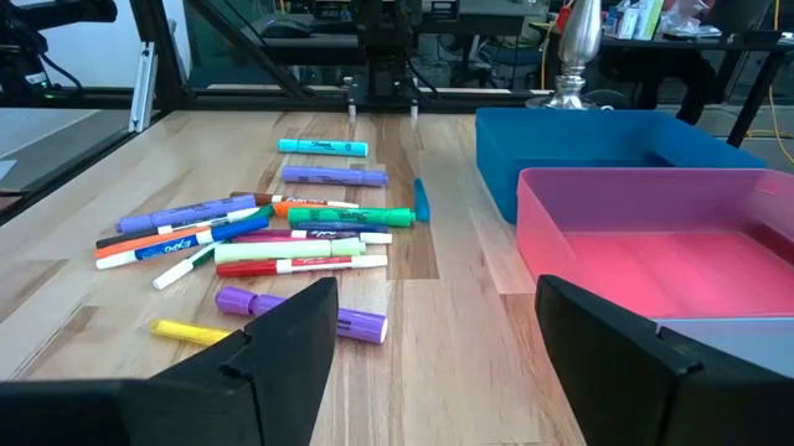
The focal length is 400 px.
<question>Answer true or false: in the wrist camera view, the gripper is to the right of the purple marker @ [207, 209].</question>
<answer>true</answer>
<question>If you index the photo as a matrix with rows counted from the top, does the yellow marker @ [171, 328] sit in a later row than the purple marker @ [207, 209]?</question>
<answer>yes</answer>
<question>As seen from the camera, a string stretched from the gripper to the purple marker @ [207, 209] would run in which direction, left or right?</question>
<answer>left</answer>
